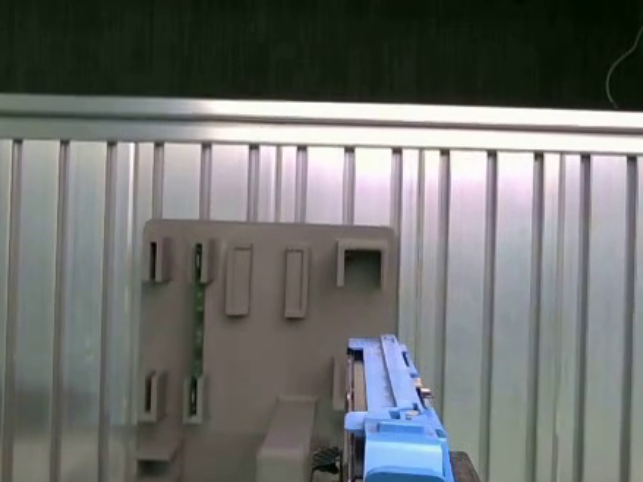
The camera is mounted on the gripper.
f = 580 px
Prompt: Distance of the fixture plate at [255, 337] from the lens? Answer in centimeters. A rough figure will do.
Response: approximately 48 centimeters

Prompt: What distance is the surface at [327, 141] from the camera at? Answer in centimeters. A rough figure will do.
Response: approximately 48 centimeters

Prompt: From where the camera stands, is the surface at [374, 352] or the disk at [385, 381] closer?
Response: the disk at [385, 381]

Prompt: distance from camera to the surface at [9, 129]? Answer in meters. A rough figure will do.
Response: approximately 0.49 meters

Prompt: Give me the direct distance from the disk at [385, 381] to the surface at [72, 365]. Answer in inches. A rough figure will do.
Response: approximately 15 inches

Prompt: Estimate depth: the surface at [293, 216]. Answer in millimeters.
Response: approximately 483 millimeters

